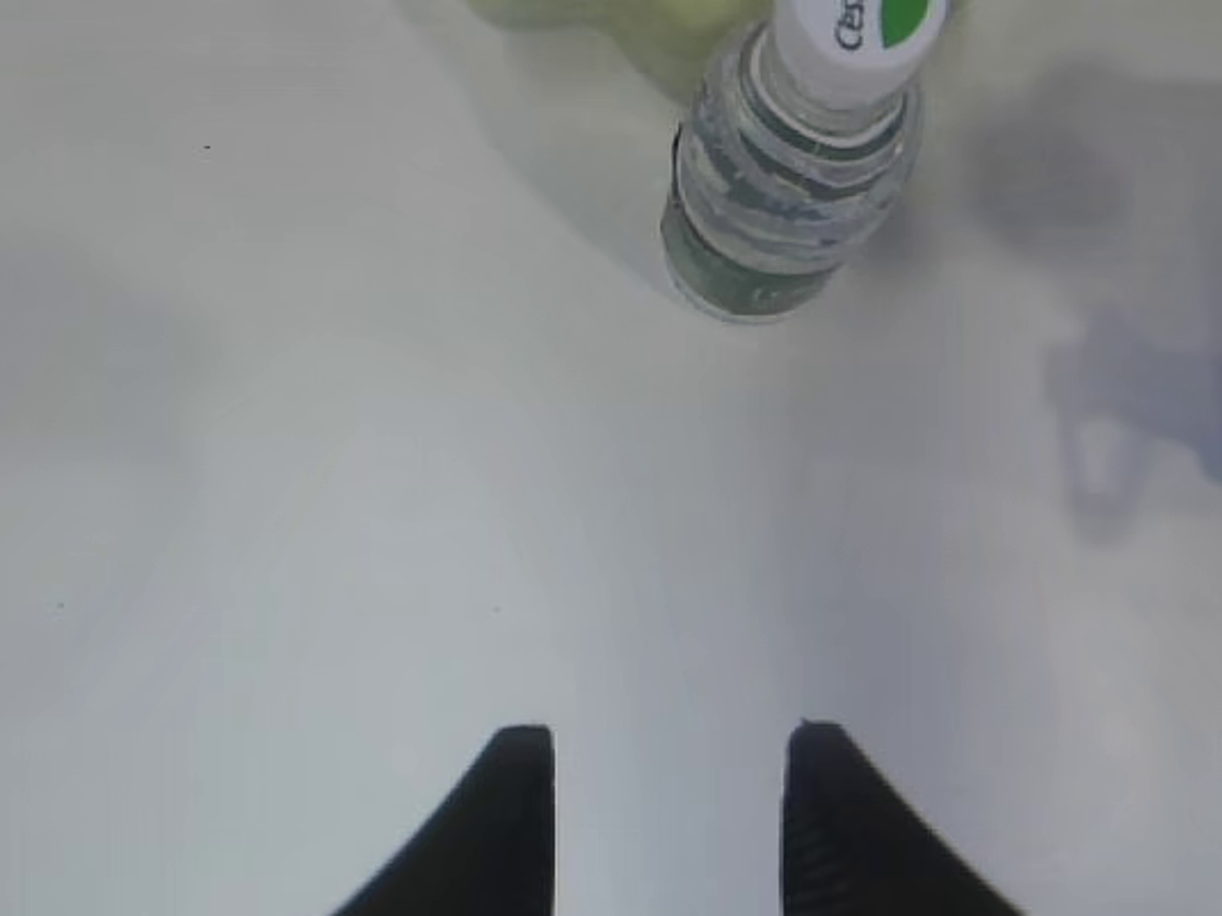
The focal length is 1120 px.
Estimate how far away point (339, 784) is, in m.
0.382
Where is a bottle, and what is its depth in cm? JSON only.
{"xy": [798, 138], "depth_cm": 25.3}
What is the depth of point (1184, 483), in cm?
39.9
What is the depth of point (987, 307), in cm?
39.8
